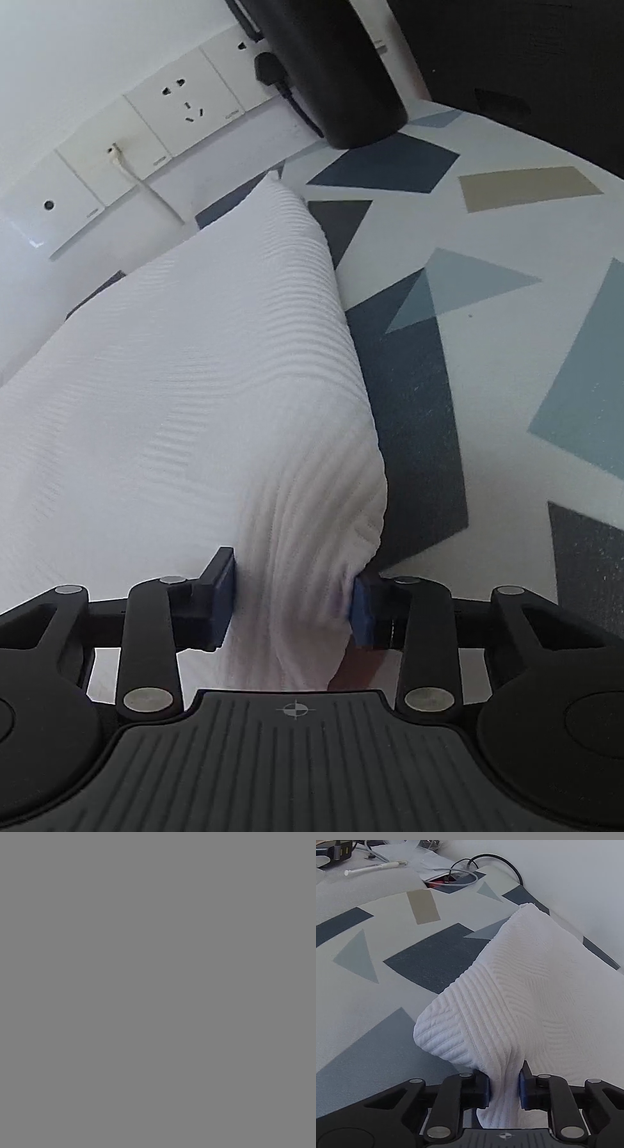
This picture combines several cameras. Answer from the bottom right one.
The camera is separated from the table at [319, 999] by 172 millimetres.
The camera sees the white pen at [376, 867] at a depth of 295 millimetres.
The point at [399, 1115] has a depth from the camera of 67 millimetres.
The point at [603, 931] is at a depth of 439 millimetres.
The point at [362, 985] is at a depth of 201 millimetres.
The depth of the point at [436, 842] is 466 millimetres.
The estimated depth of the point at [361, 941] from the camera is 225 millimetres.
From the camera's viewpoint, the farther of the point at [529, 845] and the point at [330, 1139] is the point at [529, 845].
